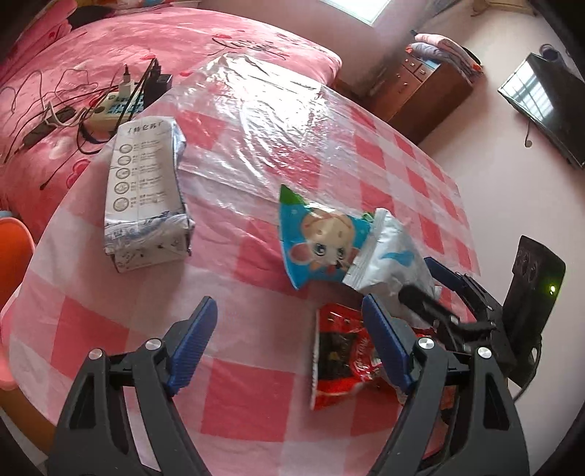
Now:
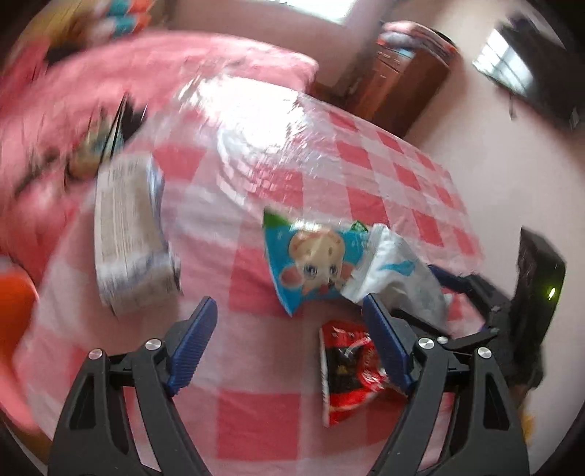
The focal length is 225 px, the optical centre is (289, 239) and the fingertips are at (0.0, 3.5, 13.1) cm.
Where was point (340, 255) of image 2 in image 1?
[349, 239]
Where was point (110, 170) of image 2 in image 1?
[132, 126]
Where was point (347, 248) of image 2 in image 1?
[356, 235]
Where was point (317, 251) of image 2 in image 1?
[328, 232]
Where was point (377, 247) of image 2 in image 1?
[381, 233]
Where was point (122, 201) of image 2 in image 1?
[141, 156]
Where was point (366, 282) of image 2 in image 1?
[368, 270]
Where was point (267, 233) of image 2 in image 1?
[282, 209]
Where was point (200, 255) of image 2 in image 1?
[213, 222]
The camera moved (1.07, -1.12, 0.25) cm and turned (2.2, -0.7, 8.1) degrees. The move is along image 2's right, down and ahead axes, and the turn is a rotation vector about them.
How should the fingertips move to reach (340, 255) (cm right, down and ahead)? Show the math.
Same point in image 1: (349, 239)
Lens distortion: small
Without the rotation = (349, 239) rotated by (-2.2, 0.7, -8.1) degrees = (352, 239)
Shift in y = 239 - 255 = -16 px
Pixels from centre = 239 - 239 = 0 px
Depth = (focal length × move down - pixels from centre × move ahead) / shift = (225 × (-1.12) - 0 × 0.25) / (-16) = (-252 - 0) / (-16) = -252 / (-16) = 15.8 cm
Right of the camera = (x - centre x) × depth / focal length = (340 - 289) × 15.8 / 225 = 3.6 cm
Down from the camera = (y - centre y) × depth / focal length = (255 - 239) × 15.8 / 225 = 1.1 cm
Offset = (right, down, depth) - fingertips = (3.6, 1.1, 15.8) - (0.0, 3.5, 13.1) = (3.6, -2.4, 2.7) cm
Between the fingers? no
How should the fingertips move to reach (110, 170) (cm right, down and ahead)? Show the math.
Same point in image 1: (132, 126)
Lens distortion: too large to triangulate
Depth ≈ 14.4 cm
Right of the camera ≈ -15.7 cm
Down from the camera ≈ -6.1 cm
Offset = (right, down, depth) - fingertips = (-15.7, -6.1, 14.4) - (0.0, 3.5, 13.1) = (-15.7, -9.6, 1.3) cm
Between the fingers? no
